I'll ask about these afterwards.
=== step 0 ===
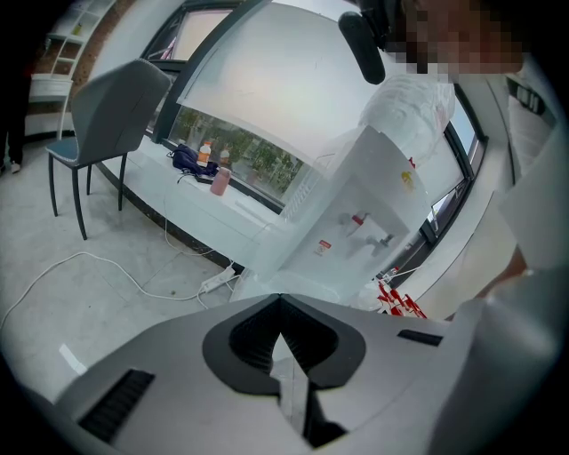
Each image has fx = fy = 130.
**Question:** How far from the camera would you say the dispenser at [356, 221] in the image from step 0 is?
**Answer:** 10 inches

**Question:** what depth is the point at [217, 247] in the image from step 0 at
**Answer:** 28 inches

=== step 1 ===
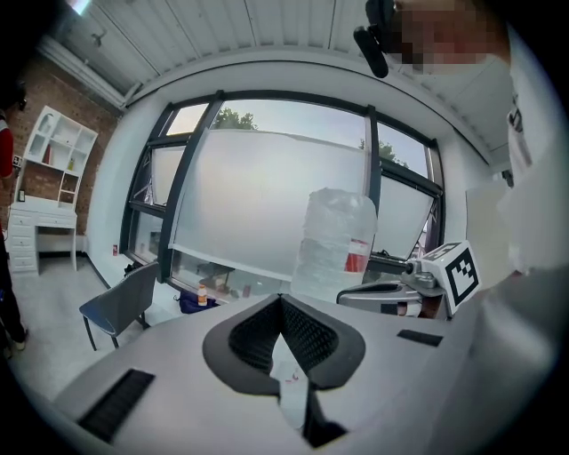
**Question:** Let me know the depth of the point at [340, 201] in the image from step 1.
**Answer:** 16 inches

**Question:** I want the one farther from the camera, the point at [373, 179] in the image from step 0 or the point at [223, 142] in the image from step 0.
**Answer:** The point at [223, 142] in the image from step 0

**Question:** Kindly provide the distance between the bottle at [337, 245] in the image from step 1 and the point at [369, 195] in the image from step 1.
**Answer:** 31 inches

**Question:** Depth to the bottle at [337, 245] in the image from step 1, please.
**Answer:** 15 inches

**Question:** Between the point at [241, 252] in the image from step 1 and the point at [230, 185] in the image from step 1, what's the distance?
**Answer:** 23 inches

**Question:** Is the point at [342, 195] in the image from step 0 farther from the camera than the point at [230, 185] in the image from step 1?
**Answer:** Nope

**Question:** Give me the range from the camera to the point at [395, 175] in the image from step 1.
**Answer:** 37 inches

